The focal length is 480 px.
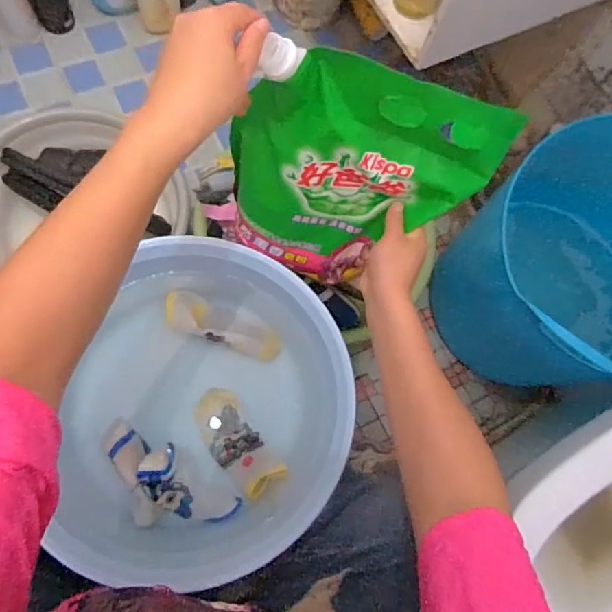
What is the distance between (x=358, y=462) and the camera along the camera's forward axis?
1.871 ft

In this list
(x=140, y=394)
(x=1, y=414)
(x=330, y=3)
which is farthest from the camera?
(x=330, y=3)

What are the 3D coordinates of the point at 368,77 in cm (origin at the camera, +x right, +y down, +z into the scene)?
(5.3, -19.3, 40.5)

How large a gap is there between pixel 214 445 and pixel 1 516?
41.4 cm

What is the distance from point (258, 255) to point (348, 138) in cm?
21.6

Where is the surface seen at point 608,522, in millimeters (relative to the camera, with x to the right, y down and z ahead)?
(478, 343, 760)

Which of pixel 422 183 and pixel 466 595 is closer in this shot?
pixel 466 595

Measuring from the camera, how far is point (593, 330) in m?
0.93

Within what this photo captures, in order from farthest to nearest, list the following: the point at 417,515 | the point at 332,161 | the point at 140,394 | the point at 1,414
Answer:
1. the point at 140,394
2. the point at 332,161
3. the point at 417,515
4. the point at 1,414

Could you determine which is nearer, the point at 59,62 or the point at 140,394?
the point at 140,394

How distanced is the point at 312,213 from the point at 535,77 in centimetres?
80.6

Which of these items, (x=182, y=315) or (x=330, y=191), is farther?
(x=182, y=315)

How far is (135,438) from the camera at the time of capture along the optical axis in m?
0.58

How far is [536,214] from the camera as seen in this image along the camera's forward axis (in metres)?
1.01

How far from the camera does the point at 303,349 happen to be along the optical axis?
2.177ft

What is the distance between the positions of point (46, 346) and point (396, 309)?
307mm

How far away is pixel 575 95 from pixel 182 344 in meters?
0.93

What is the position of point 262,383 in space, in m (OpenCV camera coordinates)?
(-0.063, 0.112, 0.689)

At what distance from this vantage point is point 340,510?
0.53 m

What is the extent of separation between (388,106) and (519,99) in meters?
0.84

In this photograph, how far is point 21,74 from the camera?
97.7cm

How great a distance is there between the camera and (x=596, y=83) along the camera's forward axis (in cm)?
94.0

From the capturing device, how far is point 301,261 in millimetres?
610
